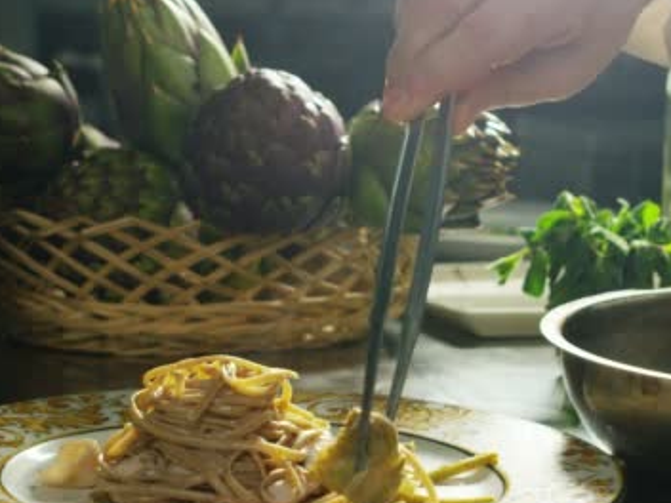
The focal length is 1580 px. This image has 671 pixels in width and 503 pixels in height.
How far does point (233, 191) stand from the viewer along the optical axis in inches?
47.0

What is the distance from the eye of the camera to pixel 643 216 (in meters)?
1.26

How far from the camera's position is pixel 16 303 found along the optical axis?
4.17 ft

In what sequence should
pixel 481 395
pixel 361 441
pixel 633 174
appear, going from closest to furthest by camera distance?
1. pixel 361 441
2. pixel 481 395
3. pixel 633 174

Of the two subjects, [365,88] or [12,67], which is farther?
[365,88]

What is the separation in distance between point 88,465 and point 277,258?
0.42m

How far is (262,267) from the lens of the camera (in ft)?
4.11

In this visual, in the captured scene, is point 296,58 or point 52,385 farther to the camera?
point 296,58

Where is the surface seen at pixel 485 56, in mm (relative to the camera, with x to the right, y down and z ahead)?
(76, -100, 802)

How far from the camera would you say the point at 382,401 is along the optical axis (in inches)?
40.0

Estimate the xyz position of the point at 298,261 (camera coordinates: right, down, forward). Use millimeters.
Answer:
(-29, 8, 1247)

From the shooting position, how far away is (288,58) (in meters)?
4.17

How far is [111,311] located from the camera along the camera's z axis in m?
1.23

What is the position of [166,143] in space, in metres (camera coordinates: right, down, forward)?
(-0.14, -0.09, 1.30)

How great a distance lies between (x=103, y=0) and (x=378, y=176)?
294mm

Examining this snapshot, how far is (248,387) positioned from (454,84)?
214 mm

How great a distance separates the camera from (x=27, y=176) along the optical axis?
1.28 metres

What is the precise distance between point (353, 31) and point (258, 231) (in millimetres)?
3055

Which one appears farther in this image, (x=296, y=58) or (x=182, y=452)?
(x=296, y=58)

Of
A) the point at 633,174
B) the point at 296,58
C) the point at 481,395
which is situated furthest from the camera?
the point at 296,58

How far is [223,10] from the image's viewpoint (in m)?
4.32

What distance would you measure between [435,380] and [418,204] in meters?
0.15

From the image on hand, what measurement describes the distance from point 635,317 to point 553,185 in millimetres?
2469
